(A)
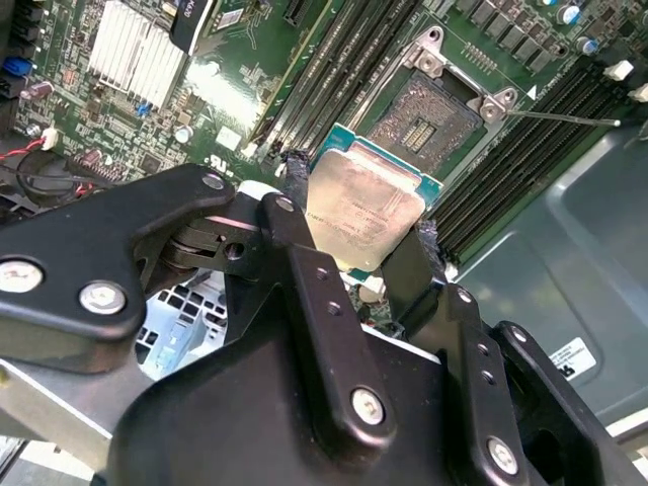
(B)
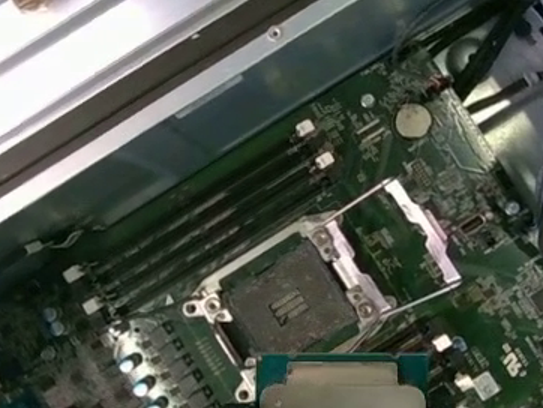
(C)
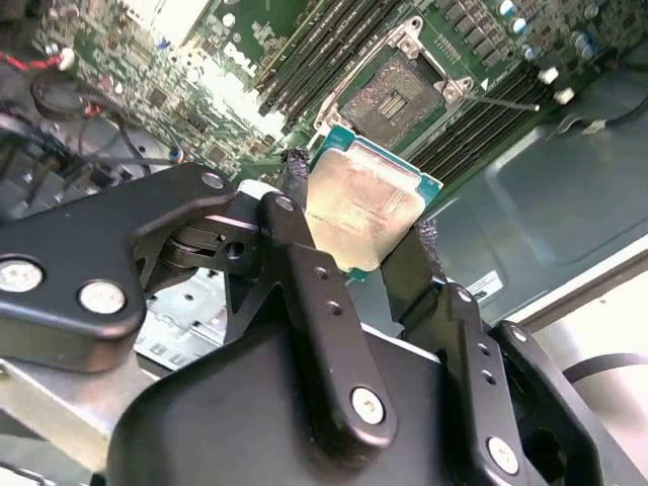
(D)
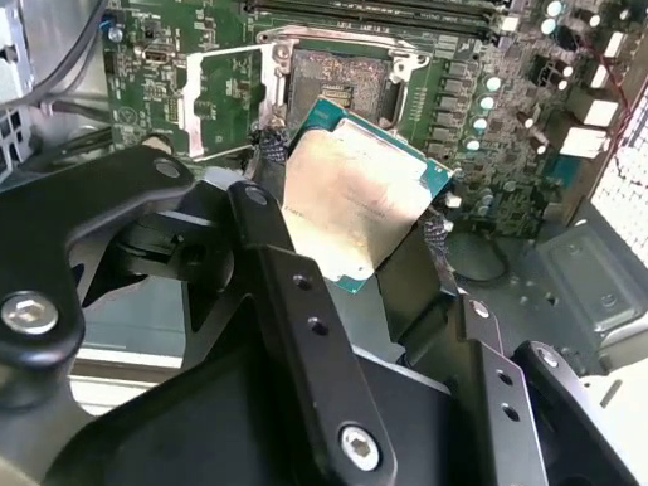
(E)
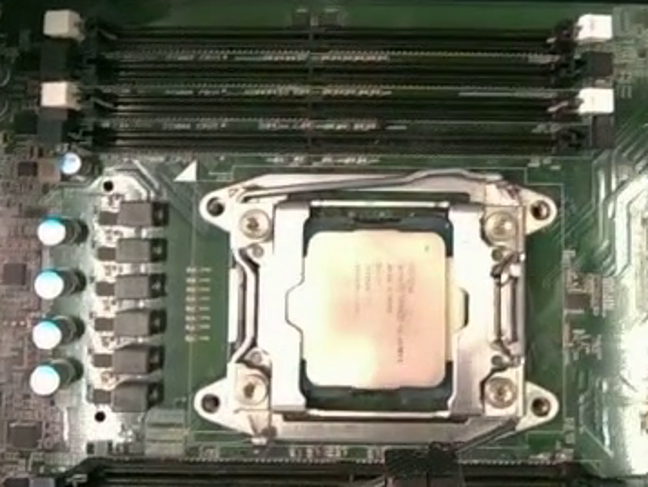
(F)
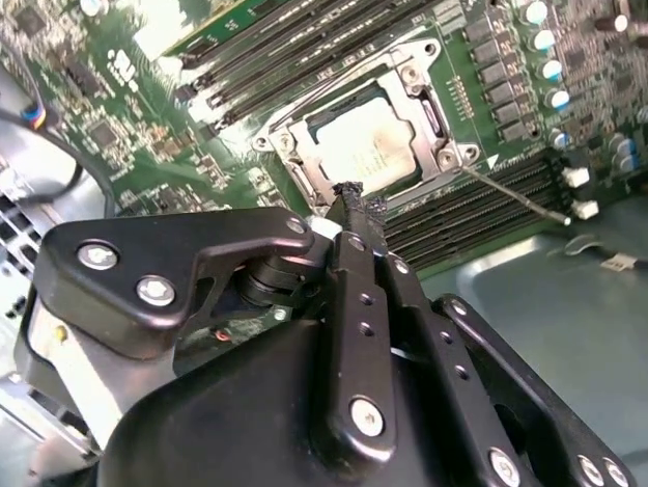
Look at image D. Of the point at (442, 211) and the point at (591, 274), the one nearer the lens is the point at (591, 274).
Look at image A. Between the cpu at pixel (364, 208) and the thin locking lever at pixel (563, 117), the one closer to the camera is the cpu.
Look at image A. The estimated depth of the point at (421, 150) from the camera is 24.5 centimeters.
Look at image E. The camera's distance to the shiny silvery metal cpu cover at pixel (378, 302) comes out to 20.0 centimeters.
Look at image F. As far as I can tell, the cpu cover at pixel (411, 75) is 19.3 centimeters from the camera.
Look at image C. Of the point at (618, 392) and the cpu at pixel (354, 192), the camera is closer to the cpu at pixel (354, 192).
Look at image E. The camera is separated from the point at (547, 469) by 20.0 centimeters.
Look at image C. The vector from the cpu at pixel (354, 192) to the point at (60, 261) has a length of 9.6 centimeters.
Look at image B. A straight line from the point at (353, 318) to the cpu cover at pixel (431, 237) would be 7.2 centimeters long.
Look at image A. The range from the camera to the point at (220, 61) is 22.7 centimeters.
